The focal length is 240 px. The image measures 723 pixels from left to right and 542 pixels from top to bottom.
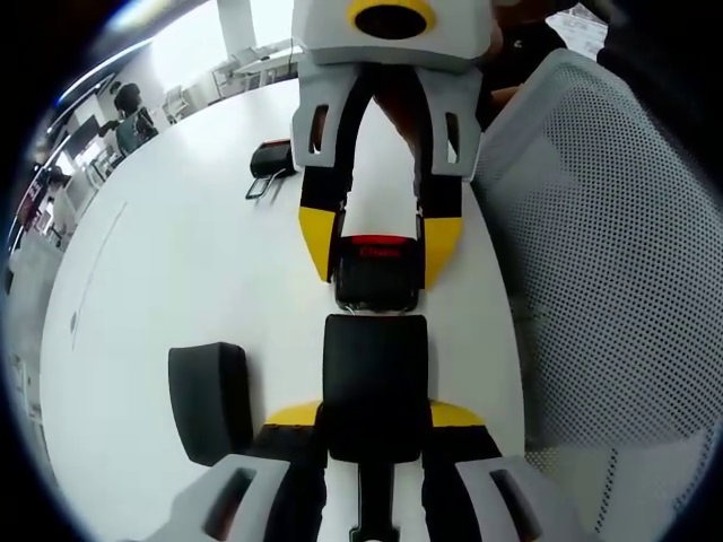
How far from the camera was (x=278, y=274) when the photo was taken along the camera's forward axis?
16.0cm

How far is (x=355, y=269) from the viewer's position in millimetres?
135

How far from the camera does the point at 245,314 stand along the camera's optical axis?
148 mm

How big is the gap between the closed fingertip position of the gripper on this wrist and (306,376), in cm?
4.6

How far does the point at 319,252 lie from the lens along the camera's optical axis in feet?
0.440

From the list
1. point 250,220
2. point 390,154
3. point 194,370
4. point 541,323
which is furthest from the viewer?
point 390,154

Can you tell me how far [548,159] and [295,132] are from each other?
169mm

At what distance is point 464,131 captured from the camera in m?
0.097

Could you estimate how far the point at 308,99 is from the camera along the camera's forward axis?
0.090m

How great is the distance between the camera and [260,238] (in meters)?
0.176

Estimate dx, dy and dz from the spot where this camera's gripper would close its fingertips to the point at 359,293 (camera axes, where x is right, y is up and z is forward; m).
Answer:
(-0.011, 0.056, 0.017)

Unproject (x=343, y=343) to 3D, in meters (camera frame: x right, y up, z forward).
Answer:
(-0.014, -0.025, 0.108)

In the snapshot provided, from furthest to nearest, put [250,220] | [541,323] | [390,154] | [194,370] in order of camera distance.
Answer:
[390,154]
[250,220]
[541,323]
[194,370]

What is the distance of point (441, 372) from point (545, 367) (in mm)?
77

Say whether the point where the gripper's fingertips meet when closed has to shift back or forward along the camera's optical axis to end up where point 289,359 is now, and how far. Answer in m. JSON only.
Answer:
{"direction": "forward", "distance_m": 0.019}

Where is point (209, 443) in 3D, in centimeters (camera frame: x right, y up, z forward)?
(-9.0, -8.5, 8.7)

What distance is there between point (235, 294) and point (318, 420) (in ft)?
0.384

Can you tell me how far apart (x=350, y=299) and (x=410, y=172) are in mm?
146

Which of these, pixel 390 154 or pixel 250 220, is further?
pixel 390 154

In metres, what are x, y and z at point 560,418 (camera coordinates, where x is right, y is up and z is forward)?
(0.123, -0.085, 0.104)

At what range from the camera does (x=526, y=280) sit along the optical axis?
15.0 cm

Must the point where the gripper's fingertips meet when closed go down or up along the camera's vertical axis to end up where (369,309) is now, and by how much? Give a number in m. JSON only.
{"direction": "up", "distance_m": 0.046}

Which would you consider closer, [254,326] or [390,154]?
[254,326]

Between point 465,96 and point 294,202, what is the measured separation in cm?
15.9

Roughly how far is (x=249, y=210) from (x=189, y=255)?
0.073 m

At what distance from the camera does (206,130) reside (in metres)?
0.320
